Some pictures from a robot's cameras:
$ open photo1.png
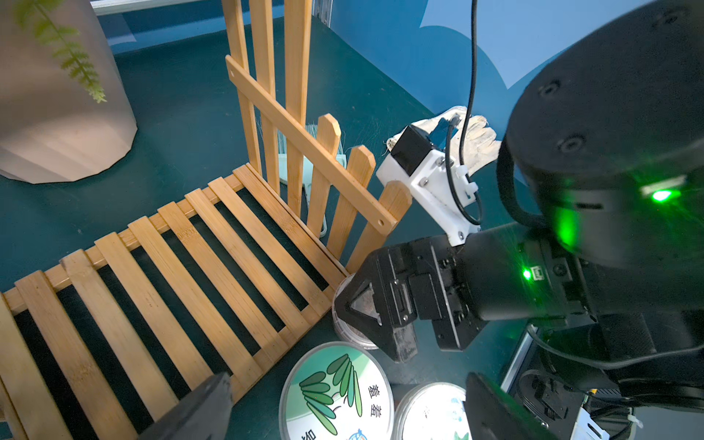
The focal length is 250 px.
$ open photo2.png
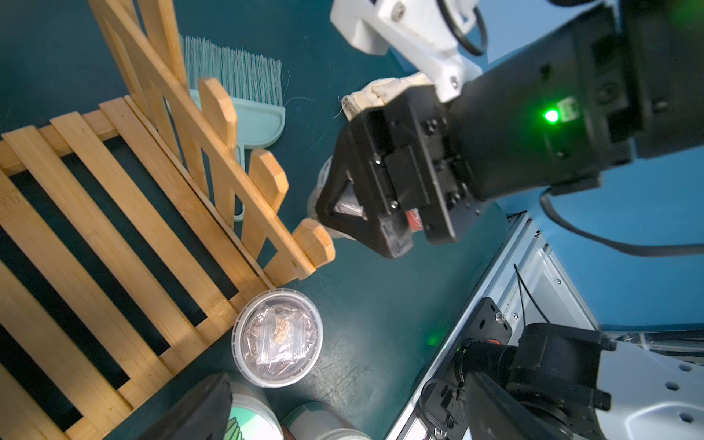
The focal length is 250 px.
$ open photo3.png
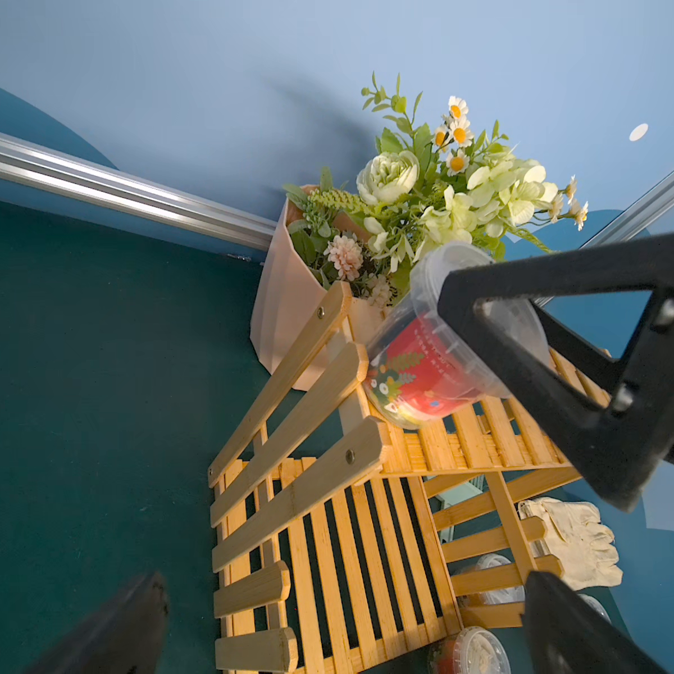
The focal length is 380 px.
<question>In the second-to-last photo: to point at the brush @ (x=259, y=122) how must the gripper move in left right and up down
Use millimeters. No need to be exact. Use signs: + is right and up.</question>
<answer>-100, +72</answer>
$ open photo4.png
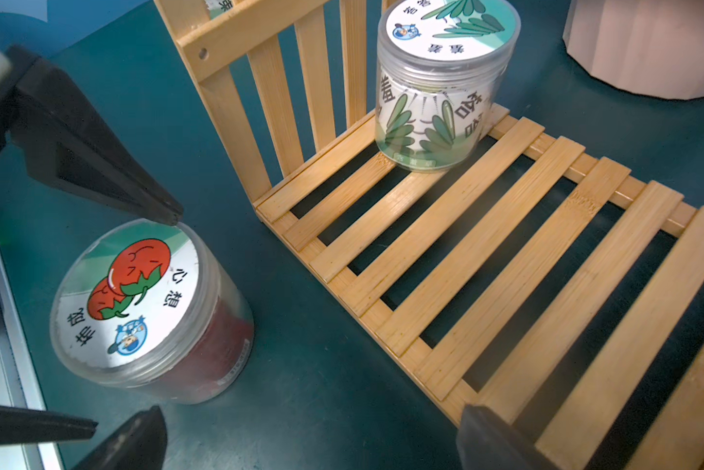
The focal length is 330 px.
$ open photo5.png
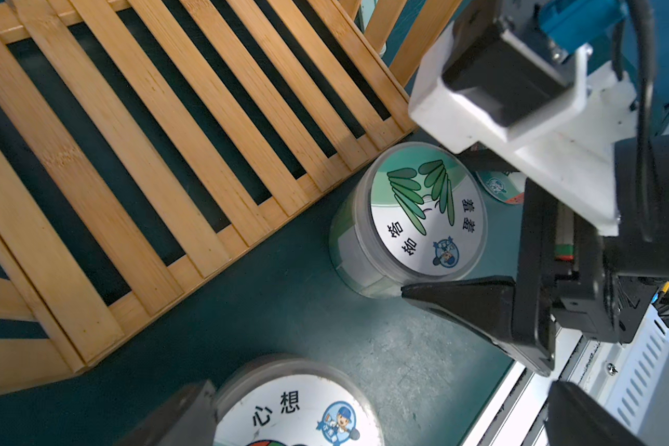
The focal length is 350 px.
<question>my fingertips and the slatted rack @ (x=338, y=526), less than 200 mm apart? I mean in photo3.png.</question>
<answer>Nope.</answer>
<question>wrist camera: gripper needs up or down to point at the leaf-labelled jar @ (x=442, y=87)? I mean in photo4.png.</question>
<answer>up</answer>
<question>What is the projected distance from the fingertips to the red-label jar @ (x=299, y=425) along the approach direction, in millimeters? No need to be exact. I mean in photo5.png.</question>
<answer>28</answer>
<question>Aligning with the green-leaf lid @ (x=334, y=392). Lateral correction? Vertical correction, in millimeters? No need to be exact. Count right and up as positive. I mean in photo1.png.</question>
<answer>-9, -84</answer>
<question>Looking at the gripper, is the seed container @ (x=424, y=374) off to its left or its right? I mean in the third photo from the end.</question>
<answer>right</answer>
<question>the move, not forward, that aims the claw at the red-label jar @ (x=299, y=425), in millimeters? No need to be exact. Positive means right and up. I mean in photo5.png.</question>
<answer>-34, -61</answer>
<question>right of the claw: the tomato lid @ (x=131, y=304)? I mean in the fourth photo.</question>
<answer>Nope.</answer>
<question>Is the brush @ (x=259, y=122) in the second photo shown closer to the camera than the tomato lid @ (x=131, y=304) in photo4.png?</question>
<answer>Nope.</answer>
